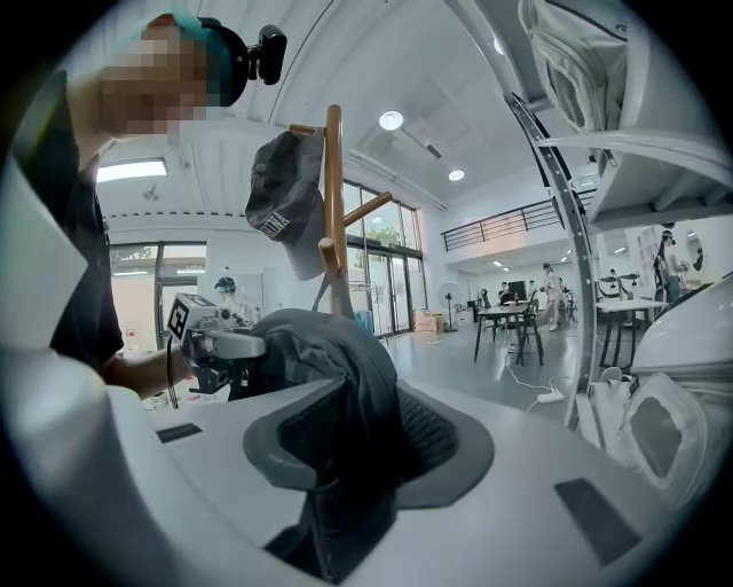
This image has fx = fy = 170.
- estimated depth of pixel (312, 296): 3.18 metres
- estimated depth of pixel (245, 231): 2.48 metres
- pixel (446, 179) camera distance: 4.53 metres
- depth at pixel (356, 274): 4.08 metres
- pixel (225, 242) observed depth: 2.27 metres
- sensor-to-pixel (477, 306) distance: 5.16 metres
